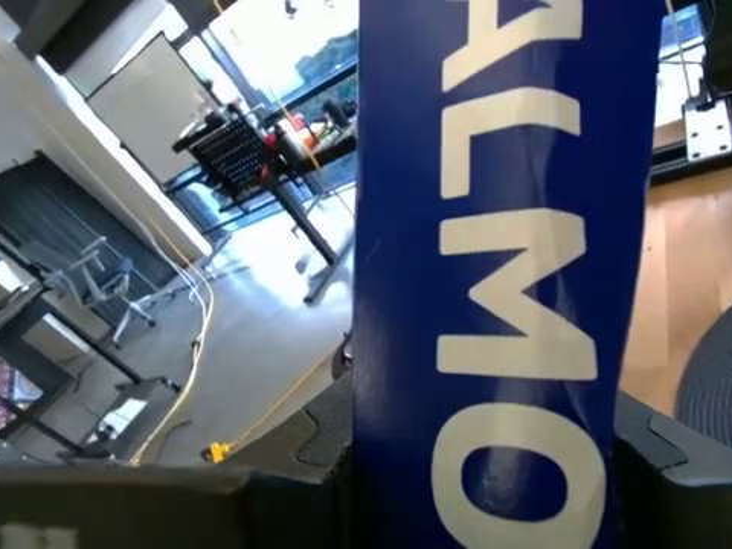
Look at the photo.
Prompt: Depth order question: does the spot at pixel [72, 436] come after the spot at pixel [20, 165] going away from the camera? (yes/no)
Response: No.

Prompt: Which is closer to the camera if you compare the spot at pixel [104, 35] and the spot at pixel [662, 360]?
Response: Of the spot at pixel [104, 35] and the spot at pixel [662, 360], the lower depth value goes to the spot at pixel [662, 360].

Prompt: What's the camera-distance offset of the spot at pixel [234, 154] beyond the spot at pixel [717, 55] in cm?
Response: The distance from the camera to the spot at pixel [234, 154] minus the distance to the spot at pixel [717, 55] comes out to 197 centimeters.

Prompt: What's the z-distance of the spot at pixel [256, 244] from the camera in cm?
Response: The picture puts the spot at pixel [256, 244] at a depth of 463 centimeters.

